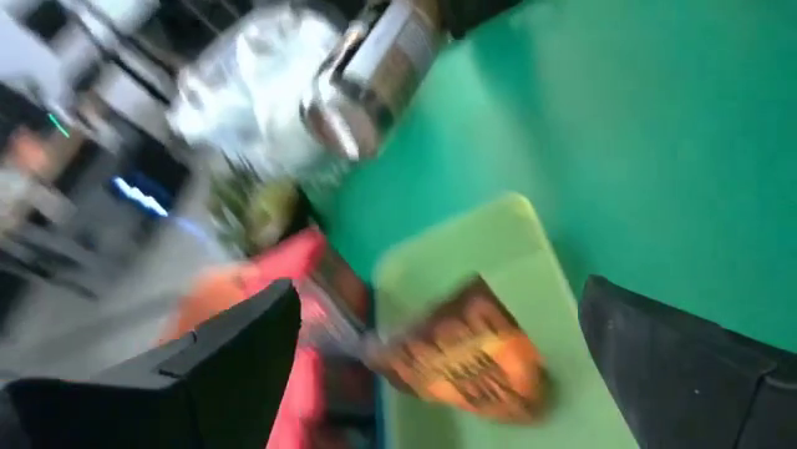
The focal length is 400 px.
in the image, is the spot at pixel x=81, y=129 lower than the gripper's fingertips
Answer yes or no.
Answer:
No.
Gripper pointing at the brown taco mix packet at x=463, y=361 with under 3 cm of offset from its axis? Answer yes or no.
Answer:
No.
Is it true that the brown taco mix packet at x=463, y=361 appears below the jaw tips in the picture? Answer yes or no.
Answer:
Yes.
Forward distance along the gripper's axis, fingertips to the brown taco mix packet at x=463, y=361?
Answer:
3.2 in.
